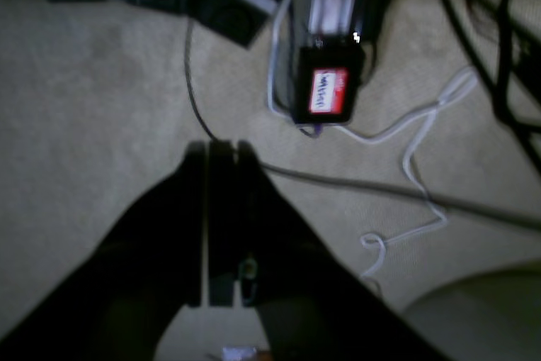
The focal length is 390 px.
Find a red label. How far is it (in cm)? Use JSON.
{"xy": [328, 89], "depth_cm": 64.0}
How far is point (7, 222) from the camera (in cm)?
91.9
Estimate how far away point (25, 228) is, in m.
0.931
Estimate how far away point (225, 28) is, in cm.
61.5
